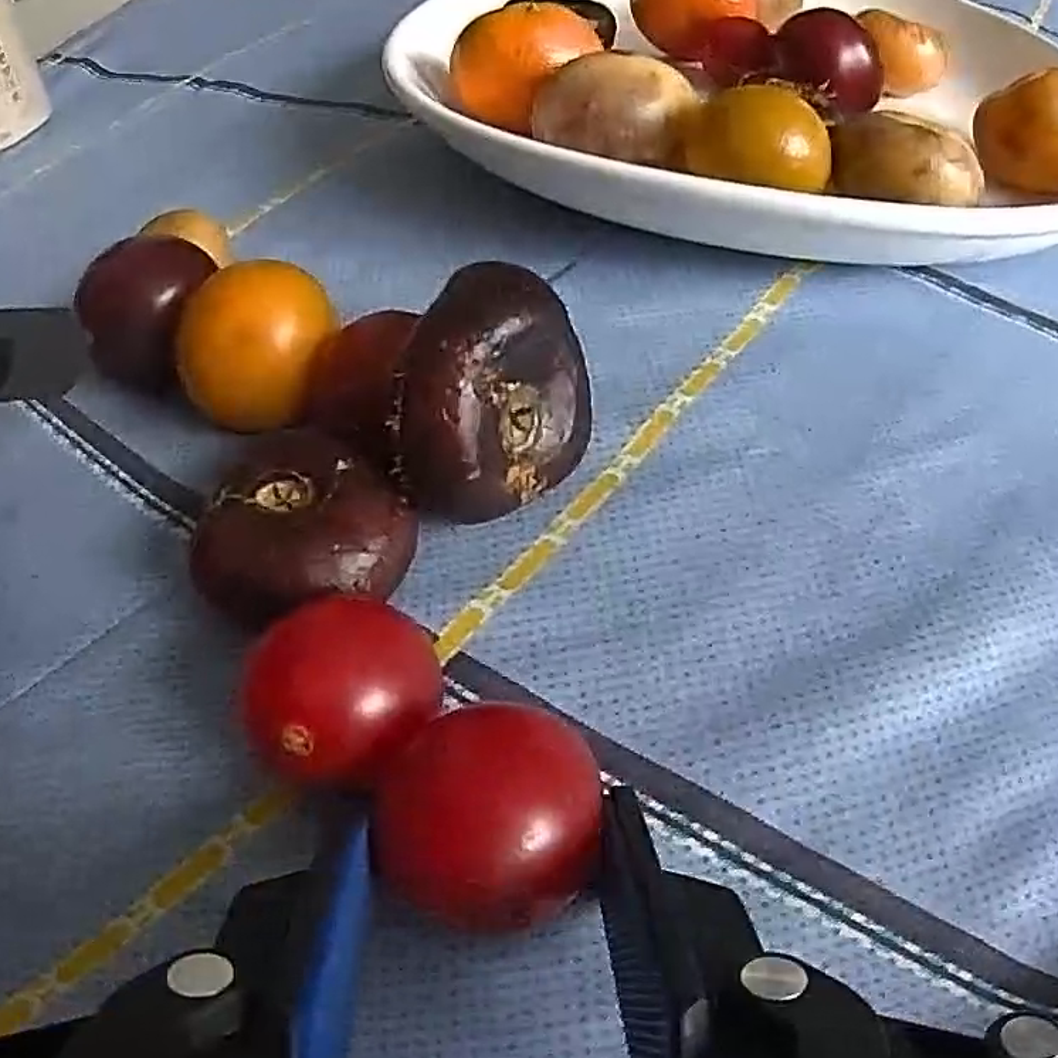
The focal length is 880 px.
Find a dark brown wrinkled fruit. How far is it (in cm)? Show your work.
Location: (305, 524)
Edges: (192, 546), (406, 501)
Apparent size = sqrt((406 - 192)^2 + (546 - 501)^2) = 219 px
True size: about 4.0 cm
Distance from the camera = focal length * true size / apparent size = 880 * 4.0 / 219 = 16.1 cm
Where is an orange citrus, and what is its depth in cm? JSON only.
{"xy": [255, 343], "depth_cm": 17.0}
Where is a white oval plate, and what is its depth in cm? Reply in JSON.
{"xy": [770, 230], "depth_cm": 17.9}
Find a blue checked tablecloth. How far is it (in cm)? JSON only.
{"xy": [983, 620], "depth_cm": 14.3}
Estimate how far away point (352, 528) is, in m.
0.149
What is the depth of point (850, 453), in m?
0.171
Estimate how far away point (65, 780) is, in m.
0.142
